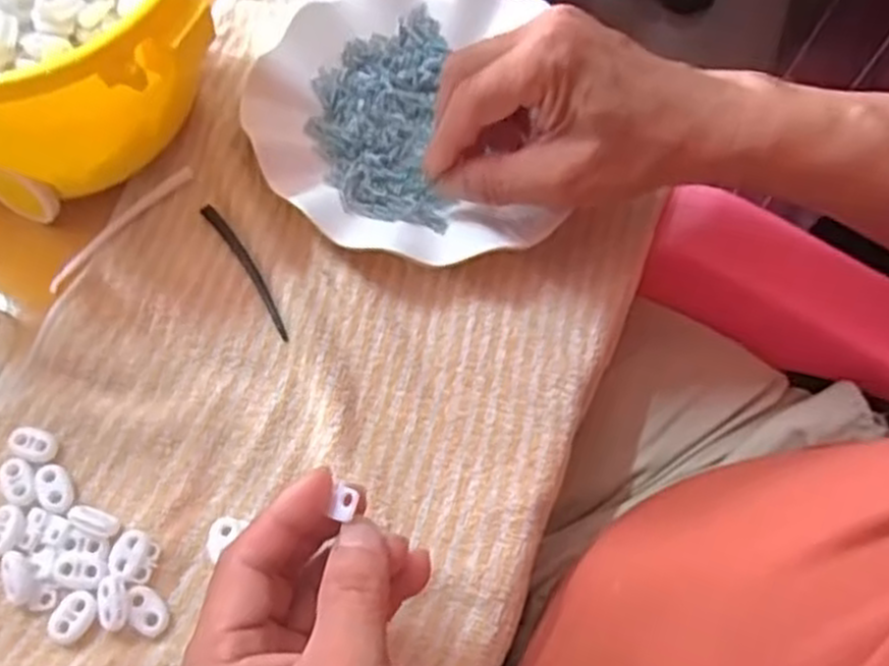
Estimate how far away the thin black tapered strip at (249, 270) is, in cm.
40.0
